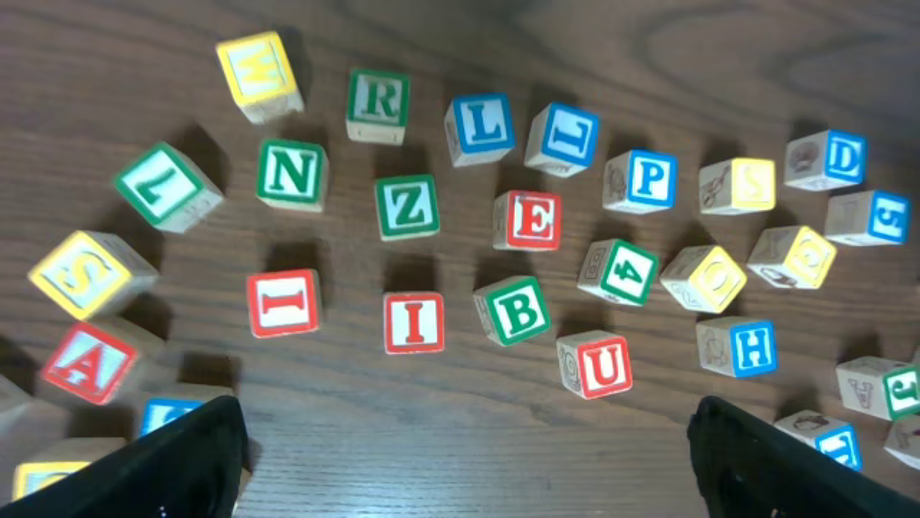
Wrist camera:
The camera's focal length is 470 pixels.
distance gripper fingertips→the red-bordered cube at (x=413, y=310)? Measure in millimetres.
145 millimeters

If I wanted my jaws lined up with the block at (x=94, y=274), how far would I slide sideways? Measure in millimetres.
left: 167 millimeters

From the tips of the fingers, how far forward along the approach axis is the block at (x=94, y=274)? Measure in millimetres.
114 millimeters

